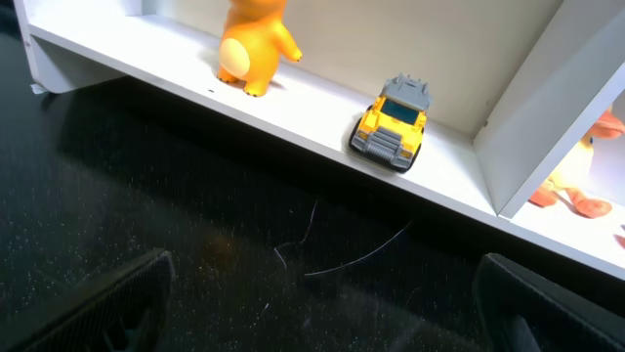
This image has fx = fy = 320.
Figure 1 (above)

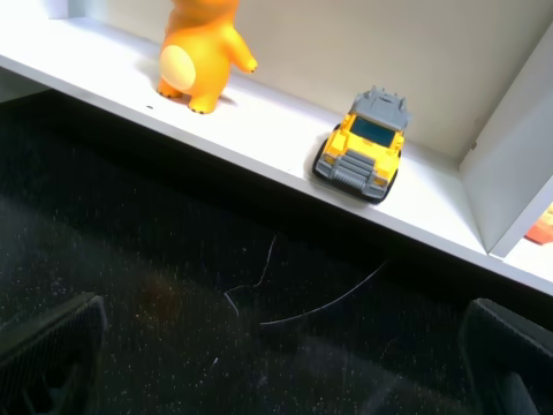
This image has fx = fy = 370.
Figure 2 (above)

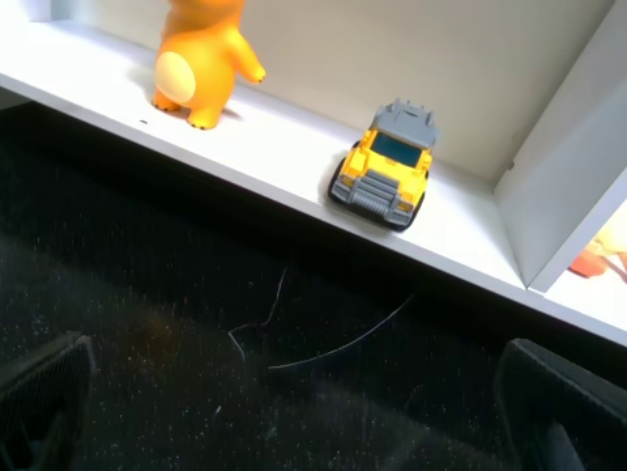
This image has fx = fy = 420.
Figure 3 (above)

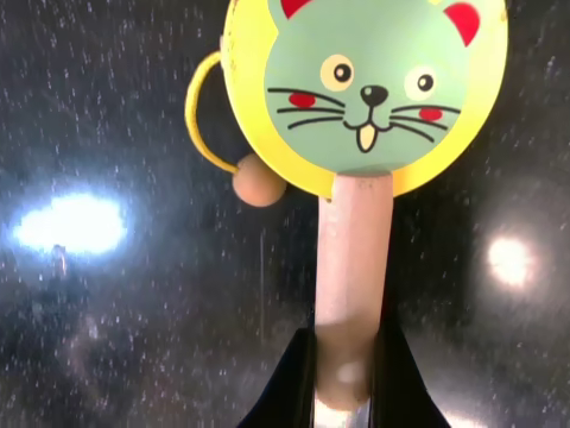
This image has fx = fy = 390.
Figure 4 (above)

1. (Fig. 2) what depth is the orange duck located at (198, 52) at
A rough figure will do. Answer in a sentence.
Looking through the camera, the orange duck located at (198, 52) is about 12 inches away.
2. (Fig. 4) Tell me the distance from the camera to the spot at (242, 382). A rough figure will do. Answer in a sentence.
The z-distance from the camera to the spot at (242, 382) is 4 inches.
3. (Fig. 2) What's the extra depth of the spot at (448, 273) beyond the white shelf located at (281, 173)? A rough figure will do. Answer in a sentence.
The depth of the spot at (448, 273) exceeds that of the white shelf located at (281, 173) by 5 inches.
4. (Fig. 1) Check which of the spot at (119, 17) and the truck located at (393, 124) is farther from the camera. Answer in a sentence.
Of the spot at (119, 17) and the truck located at (393, 124), the more distant from the viewpoint is the spot at (119, 17).
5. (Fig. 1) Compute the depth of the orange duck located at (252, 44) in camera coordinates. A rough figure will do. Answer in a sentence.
The camera is separated from the orange duck located at (252, 44) by 12 inches.
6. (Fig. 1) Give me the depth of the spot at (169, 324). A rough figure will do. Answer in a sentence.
The spot at (169, 324) lies at roughly 9 inches from the camera.
